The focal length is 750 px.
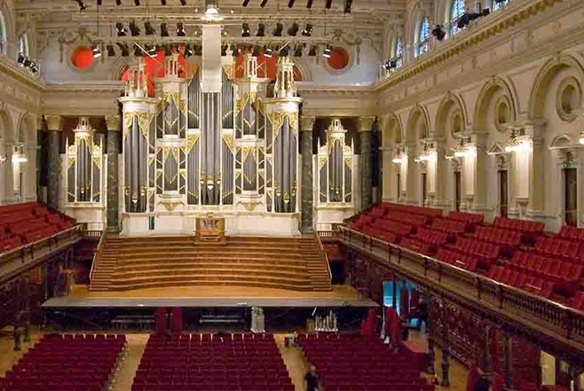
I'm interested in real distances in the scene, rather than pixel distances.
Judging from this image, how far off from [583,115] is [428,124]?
10780 mm

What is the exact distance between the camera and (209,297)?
23328 mm

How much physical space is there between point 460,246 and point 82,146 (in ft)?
58.6

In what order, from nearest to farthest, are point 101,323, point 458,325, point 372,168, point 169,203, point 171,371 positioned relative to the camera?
point 171,371
point 458,325
point 101,323
point 169,203
point 372,168

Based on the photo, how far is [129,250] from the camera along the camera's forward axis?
27483 mm

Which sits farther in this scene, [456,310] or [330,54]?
[330,54]

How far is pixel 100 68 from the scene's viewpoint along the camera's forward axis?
3320 centimetres

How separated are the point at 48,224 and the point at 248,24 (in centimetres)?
1180

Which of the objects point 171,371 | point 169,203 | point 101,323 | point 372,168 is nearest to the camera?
point 171,371

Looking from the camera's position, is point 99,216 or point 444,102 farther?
point 99,216

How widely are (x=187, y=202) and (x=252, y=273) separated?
4.49 metres

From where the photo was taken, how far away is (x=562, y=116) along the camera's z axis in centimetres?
1862

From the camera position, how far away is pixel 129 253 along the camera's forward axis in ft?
89.5

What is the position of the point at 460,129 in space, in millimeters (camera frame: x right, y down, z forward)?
(5508, -2227, 25400)

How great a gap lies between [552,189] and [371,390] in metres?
8.37

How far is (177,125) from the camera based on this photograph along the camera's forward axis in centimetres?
2894

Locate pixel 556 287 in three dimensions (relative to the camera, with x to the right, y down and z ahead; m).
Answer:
(4.63, 1.60, 13.91)

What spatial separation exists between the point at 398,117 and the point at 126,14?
1229 cm

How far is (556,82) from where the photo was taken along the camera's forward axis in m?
19.0

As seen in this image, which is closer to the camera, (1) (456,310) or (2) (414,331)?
(1) (456,310)

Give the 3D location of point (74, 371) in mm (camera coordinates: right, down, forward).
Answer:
(-4392, 3505, 14903)

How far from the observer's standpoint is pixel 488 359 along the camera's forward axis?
17.4m

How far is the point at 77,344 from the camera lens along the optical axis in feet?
57.7
